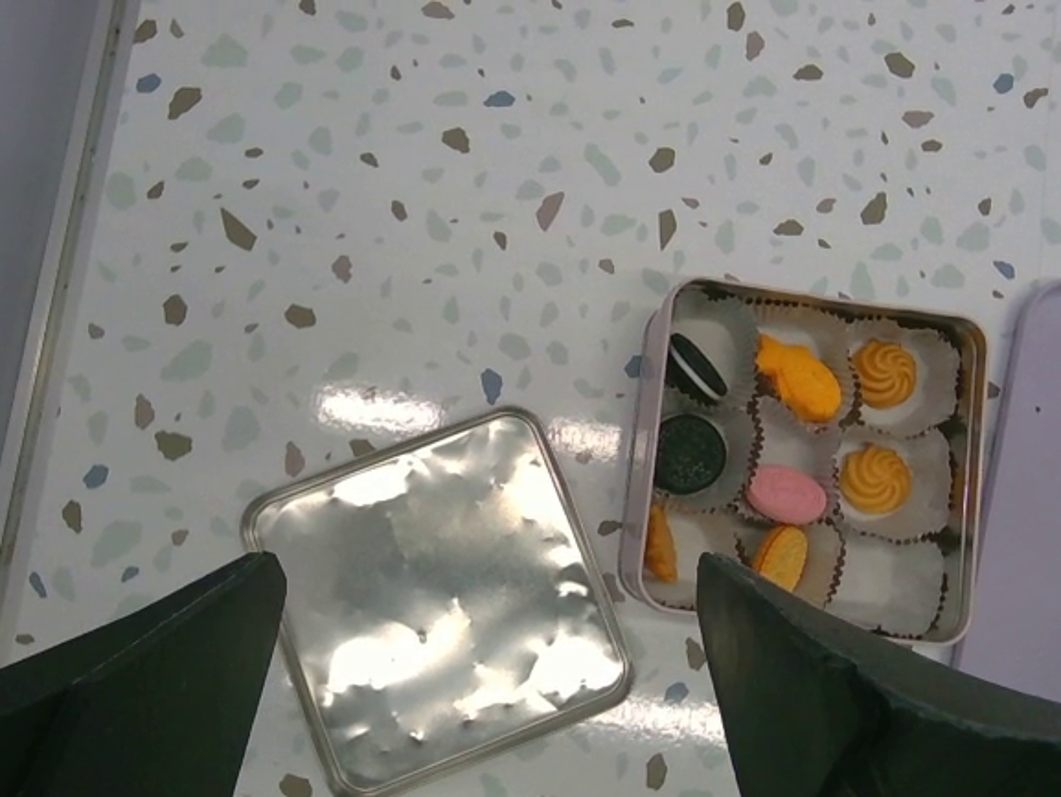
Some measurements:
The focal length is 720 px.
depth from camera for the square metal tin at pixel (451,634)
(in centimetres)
about 41.7cm
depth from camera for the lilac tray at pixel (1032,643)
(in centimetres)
about 42.9cm
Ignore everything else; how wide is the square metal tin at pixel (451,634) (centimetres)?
about 18.6cm
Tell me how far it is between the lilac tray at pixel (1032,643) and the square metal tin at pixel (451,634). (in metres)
about 0.351m
